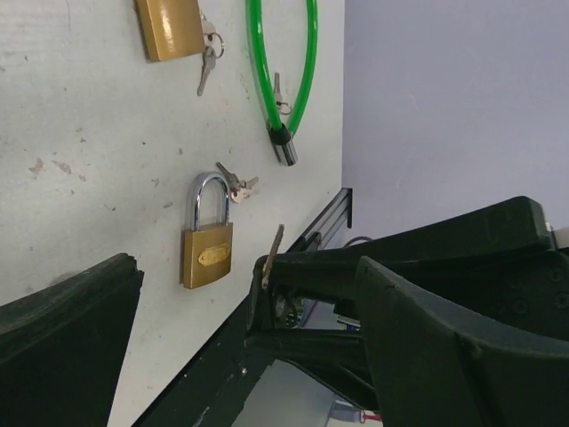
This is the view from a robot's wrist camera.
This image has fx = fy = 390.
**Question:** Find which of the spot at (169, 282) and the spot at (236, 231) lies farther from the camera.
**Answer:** The spot at (236, 231)

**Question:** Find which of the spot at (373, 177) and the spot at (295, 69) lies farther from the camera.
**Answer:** The spot at (373, 177)

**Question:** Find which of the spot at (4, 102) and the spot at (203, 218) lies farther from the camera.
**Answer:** The spot at (203, 218)

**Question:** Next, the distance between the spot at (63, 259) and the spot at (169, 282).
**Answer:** 10.7 centimetres

